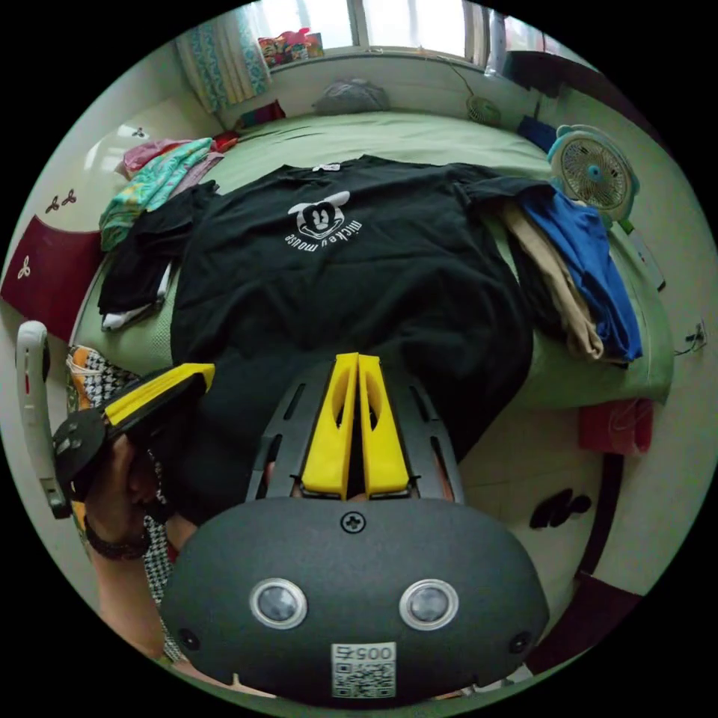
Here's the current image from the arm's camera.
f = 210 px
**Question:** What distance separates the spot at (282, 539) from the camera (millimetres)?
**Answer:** around 39 mm

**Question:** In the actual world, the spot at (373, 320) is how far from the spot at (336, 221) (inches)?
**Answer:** around 7.8 in

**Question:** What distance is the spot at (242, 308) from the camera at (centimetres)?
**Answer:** around 26.1 cm

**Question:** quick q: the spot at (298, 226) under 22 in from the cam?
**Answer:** yes

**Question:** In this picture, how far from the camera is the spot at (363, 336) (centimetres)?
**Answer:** around 23.2 cm

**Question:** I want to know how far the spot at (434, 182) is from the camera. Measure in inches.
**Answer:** around 11.5 in

